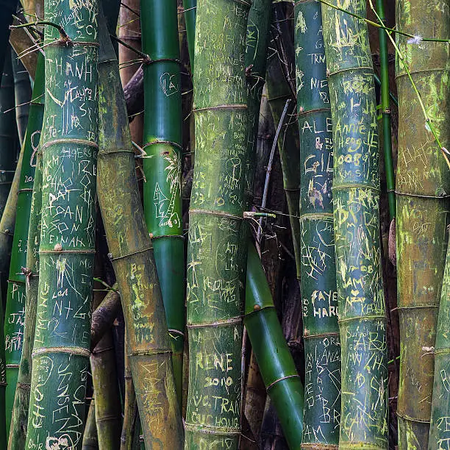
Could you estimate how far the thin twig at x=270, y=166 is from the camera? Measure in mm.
2855
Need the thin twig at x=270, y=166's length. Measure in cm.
38.0
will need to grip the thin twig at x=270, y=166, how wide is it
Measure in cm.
1.2
